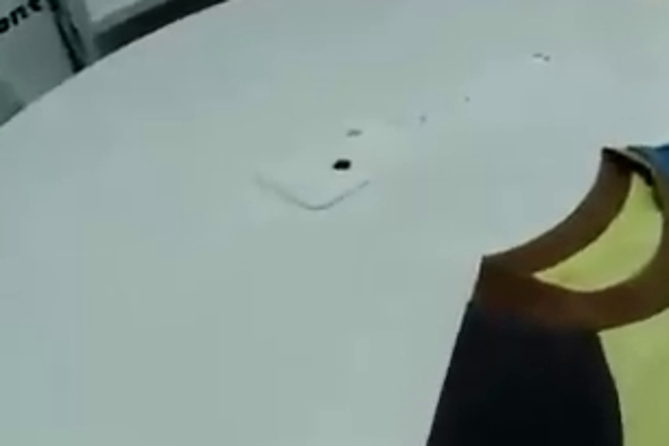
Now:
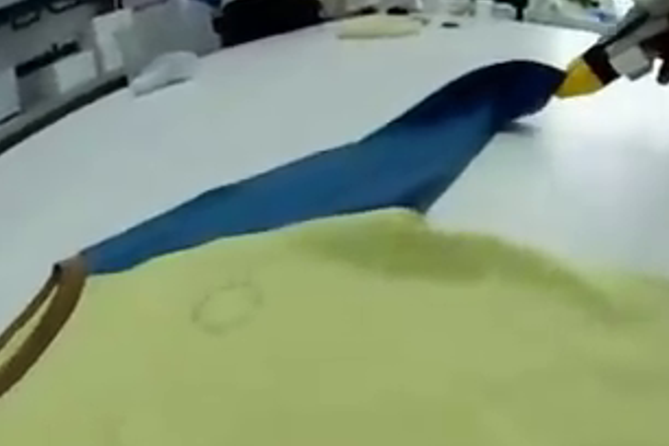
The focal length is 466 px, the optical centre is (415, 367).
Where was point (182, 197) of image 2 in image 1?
out of view
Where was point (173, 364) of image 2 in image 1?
out of view
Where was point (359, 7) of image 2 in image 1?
out of view
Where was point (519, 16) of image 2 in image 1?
out of view
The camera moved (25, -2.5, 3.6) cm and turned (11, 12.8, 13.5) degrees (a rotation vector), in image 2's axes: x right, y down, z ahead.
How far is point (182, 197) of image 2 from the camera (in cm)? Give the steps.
Same point in image 1: out of view, so can't triangulate
Depth ≈ 28.1 cm
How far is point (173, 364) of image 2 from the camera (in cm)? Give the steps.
Same point in image 1: out of view, so can't triangulate
Depth ≈ 17.0 cm
